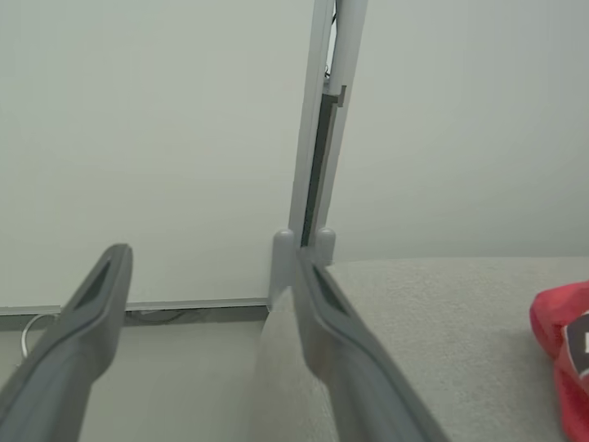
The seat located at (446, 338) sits 36.4 centimetres from the camera.
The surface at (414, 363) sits 33.9 centimetres from the camera.
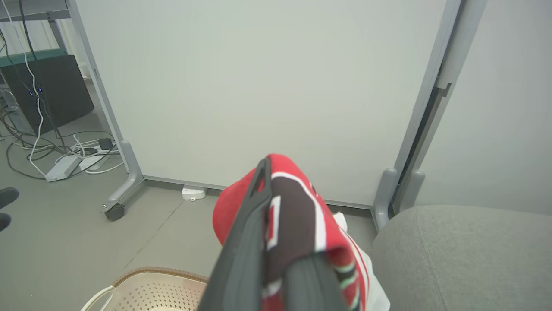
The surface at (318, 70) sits 53.7 centimetres from the camera.
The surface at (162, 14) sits 54.0 centimetres from the camera.
